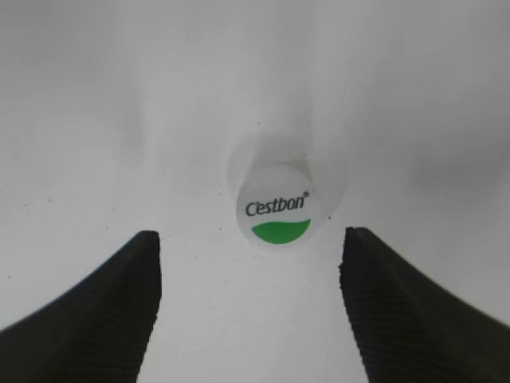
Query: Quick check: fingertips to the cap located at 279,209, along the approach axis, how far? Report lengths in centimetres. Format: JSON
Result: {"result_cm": 1.1}
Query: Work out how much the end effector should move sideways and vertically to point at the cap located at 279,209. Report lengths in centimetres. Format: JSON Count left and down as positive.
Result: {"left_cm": -0.9, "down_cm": -1.1}
